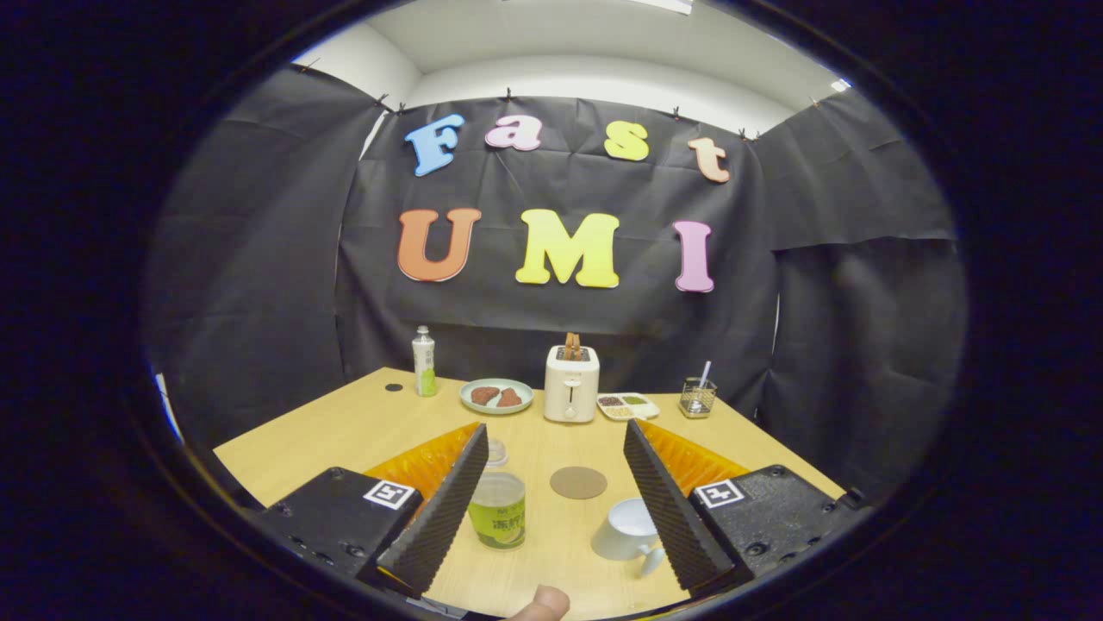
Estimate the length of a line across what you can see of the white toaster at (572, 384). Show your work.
Actual span ≈ 11.6 cm
Opposite edges: (544, 382), (597, 386)
Span in the image = √((597 − 544)² + (386 − 382)²) = 53 px
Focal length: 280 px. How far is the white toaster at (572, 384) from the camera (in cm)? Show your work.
Depth = focal length × actual span / span in the image = 280 × 11.6 / 53 = 61.3 cm
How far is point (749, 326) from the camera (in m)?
0.901
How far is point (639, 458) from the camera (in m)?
0.117
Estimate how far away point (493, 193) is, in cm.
86.6
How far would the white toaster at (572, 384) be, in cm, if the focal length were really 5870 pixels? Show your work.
Depth = focal length × actual span / span in the image = 5870 × 11.6 / 53 = 1284.8 cm
